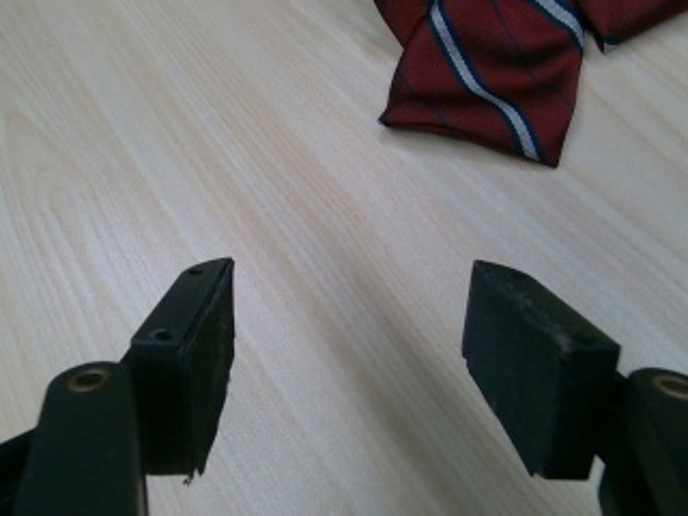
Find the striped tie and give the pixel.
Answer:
(495, 74)

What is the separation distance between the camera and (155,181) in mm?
181

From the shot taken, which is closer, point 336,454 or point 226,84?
point 336,454

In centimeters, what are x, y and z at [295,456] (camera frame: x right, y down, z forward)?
(-1.5, 6.2, 14.5)

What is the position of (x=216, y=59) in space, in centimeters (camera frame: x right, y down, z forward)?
(-5.4, -8.4, 19.3)

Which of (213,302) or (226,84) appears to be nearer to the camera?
(213,302)

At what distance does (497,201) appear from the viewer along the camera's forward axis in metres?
0.159

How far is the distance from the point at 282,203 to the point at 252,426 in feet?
0.256

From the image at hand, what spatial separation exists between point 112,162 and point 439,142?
0.131m

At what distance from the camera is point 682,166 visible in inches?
6.07

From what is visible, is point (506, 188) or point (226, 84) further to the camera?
point (226, 84)

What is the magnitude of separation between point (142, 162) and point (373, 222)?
9.8 centimetres

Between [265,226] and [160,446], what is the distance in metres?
0.106

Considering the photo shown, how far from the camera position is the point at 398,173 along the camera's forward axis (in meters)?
0.167

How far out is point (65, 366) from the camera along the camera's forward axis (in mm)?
164

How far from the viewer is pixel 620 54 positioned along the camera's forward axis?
0.167 m

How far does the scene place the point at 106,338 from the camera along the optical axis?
16.5 cm

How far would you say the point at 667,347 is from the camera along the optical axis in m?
0.141
